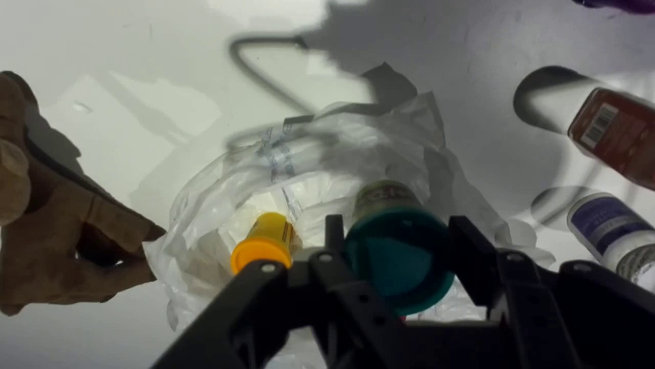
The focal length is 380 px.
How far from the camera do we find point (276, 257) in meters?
0.312

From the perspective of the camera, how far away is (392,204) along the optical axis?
16.0 cm

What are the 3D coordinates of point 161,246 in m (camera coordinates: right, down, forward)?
(-0.124, 0.044, 0.279)

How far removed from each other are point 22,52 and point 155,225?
0.579 feet

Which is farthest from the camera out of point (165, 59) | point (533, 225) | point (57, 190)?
point (533, 225)

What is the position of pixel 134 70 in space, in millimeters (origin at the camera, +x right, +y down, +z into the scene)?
(-153, -91, 296)

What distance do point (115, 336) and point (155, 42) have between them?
36.3 cm

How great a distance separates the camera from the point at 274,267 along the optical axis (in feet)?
0.383

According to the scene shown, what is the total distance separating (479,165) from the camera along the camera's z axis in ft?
1.062

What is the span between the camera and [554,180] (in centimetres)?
32.7

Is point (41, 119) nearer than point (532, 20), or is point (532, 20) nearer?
point (532, 20)

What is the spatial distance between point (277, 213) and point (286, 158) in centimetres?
9.2

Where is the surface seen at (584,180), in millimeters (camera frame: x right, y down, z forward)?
(222, -6, 325)

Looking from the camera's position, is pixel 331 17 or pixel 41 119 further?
pixel 41 119

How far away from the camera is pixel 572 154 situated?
1.029ft

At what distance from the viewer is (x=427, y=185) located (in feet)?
0.943

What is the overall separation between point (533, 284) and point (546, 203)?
276 mm

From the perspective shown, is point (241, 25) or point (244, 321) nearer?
point (244, 321)

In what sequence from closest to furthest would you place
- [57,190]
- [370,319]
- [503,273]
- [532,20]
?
[370,319] < [503,273] < [532,20] < [57,190]

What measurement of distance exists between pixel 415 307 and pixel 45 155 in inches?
13.93

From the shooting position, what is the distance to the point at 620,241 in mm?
279

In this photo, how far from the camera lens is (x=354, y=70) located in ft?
0.943

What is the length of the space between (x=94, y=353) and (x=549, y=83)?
0.580 metres
